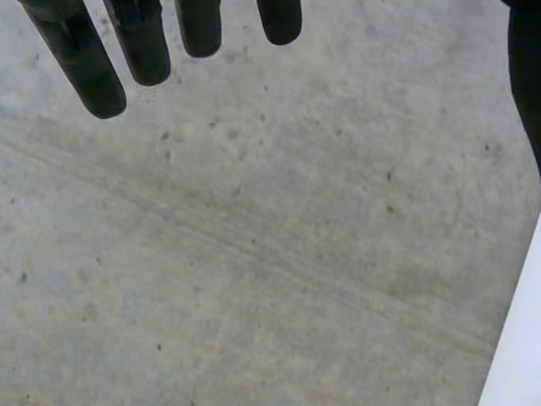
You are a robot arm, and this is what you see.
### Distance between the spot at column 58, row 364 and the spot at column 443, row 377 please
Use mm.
Estimated: 394 mm.

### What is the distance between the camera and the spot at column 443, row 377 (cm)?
The camera is 46.5 cm from the spot at column 443, row 377.

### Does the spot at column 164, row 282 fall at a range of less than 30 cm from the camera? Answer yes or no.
No.

